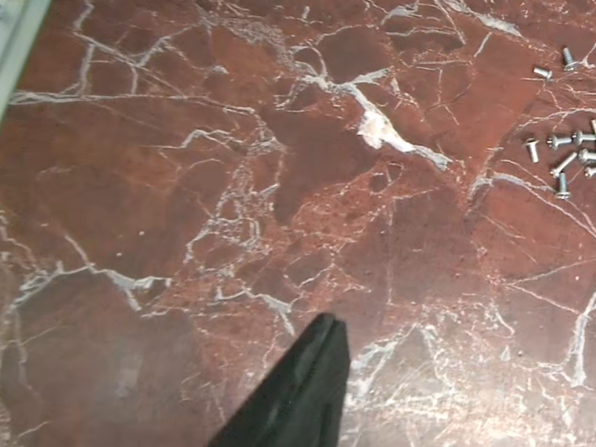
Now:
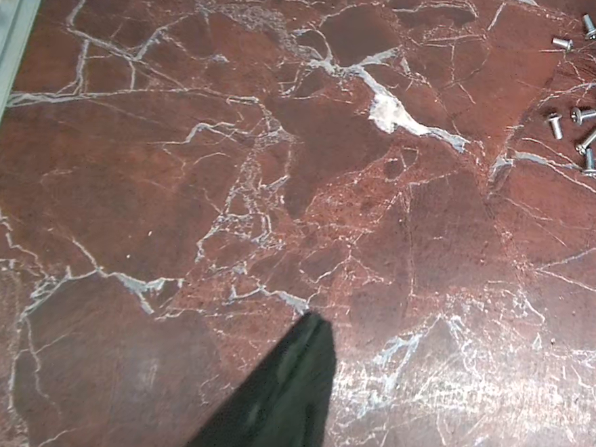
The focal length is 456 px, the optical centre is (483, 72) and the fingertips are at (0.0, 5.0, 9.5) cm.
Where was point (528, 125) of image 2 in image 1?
[507, 148]
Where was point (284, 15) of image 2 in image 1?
[283, 32]
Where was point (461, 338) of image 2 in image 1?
[434, 347]
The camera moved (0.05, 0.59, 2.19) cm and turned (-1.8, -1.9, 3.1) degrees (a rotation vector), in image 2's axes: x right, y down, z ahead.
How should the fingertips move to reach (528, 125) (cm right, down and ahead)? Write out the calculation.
Same point in image 1: (507, 148)
Lens distortion: small
Corrected for the turn = (507, 148) rotated by (1.8, 1.9, -3.1) degrees = (526, 132)
Parallax in y = 132 - 125 = 7 px, too small to triangulate
Depth: about 30.3 cm
Right of the camera: about 3.0 cm
Down from the camera: about 3.3 cm
From the fingertips = (right, down, depth) - fingertips = (3.0, 3.3, 30.3) - (0.0, 5.0, 9.5) = (3.0, -1.7, 20.8) cm
Between the fingers? no
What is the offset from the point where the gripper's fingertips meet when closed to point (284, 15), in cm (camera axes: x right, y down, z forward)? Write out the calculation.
Same point in image 1: (283, 32)
Lens distortion: small
Corrected for the turn = (283, 32) rotated by (1.8, 1.9, -3.1) degrees = (298, 29)
Parallax in x = 298 - 284 = 14 px
Pixels from centre = 298 - 483 = -185 px
Depth = (focal length * move right - pixels from centre * move ahead) / parallax = (456 * 0.05 - (-185) * 2.19) / 14 = (22.8 - (-405.15)) / 14 = 427.95 / 14 = 30.6 cm
Right of the camera: about -13.3 cm
Down from the camera: about -3.6 cm
From the fingertips = (right, down, depth) - fingertips = (-13.3, -3.6, 30.6) - (0.0, 5.0, 9.5) = (-13.3, -8.6, 21.1) cm
Between the fingers? no
